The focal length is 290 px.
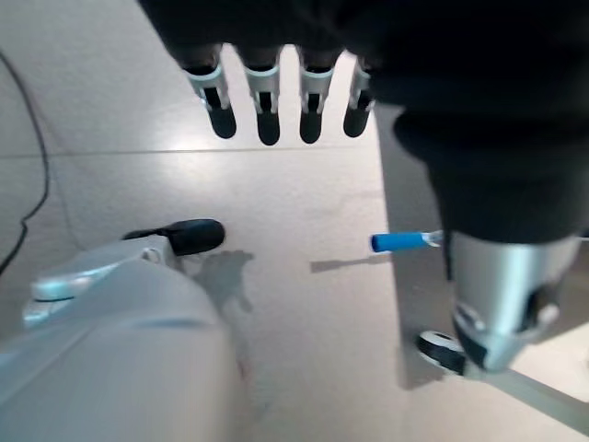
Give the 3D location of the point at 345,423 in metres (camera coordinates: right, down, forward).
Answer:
(0.120, 0.477, 0.730)

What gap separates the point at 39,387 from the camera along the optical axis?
0.389 ft

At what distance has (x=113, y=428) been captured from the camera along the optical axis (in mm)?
109

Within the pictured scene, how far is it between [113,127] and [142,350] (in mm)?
567

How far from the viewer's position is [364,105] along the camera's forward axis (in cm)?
15.6

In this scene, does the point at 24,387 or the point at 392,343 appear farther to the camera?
the point at 392,343

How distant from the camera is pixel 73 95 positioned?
537mm

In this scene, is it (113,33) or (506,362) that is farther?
(113,33)

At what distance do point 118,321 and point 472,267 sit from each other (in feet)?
0.603

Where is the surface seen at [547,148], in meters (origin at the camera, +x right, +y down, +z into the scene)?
(0.058, -0.020, 0.066)

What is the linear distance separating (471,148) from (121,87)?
2.256 ft

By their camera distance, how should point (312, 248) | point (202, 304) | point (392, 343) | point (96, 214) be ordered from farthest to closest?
point (392, 343) > point (312, 248) > point (96, 214) > point (202, 304)

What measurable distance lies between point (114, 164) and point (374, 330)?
71.8 centimetres

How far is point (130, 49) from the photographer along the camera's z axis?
565 millimetres

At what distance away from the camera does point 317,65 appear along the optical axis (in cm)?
13.0

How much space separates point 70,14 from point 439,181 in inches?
30.27

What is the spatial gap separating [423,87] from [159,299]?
20.4cm

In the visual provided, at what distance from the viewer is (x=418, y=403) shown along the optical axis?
0.818 m

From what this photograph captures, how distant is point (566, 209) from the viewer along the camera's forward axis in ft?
0.244

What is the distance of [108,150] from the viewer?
557mm

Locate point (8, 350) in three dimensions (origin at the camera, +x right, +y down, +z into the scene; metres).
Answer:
(-0.147, 0.058, 0.144)

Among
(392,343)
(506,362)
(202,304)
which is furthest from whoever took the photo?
(392,343)

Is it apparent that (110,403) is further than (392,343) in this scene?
No
